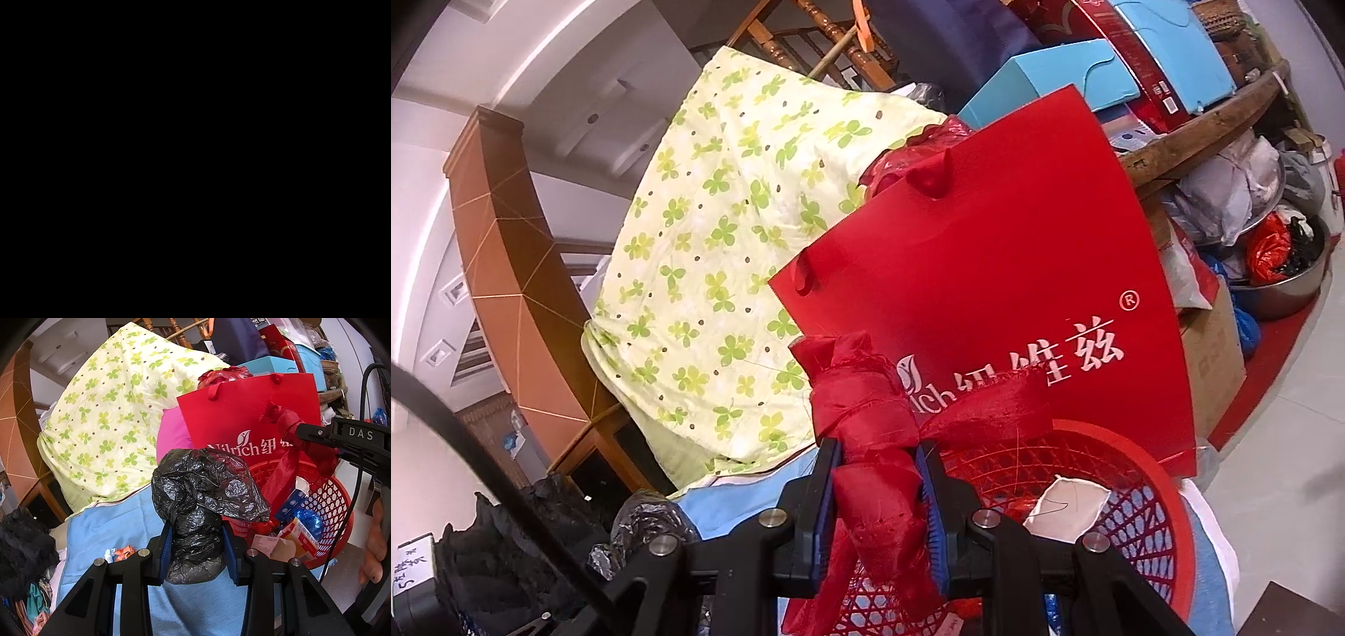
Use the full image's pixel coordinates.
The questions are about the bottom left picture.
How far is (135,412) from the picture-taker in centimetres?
92.8

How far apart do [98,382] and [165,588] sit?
131.8 cm

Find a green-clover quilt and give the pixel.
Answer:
(110, 415)

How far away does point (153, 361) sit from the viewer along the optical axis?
630 mm

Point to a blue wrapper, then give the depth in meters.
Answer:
(309, 518), 0.221 meters

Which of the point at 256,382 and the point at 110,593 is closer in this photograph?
the point at 110,593

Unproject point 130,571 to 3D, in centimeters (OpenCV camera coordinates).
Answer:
(-3.1, 4.3, 6.0)

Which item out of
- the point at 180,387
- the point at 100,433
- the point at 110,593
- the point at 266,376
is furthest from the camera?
the point at 100,433

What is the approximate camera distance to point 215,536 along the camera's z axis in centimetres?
10.1

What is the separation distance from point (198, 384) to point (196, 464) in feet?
1.927

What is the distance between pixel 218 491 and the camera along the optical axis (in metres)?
0.106

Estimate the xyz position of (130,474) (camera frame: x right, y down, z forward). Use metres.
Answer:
(-0.421, -0.067, 0.931)

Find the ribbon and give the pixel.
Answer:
(283, 462)

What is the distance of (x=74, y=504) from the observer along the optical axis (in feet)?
3.047

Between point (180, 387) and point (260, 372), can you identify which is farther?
point (180, 387)

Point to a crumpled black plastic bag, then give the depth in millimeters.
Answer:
[202, 489], 106 millimeters

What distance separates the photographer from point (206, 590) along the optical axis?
0.795 feet

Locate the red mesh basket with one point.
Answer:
(327,496)

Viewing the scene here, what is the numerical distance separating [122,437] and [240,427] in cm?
92.9

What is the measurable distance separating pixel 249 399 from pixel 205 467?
0.245 metres

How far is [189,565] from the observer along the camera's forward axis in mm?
92

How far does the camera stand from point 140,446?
3.284 ft

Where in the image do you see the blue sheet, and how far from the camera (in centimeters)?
(110, 531), 56.6 centimeters
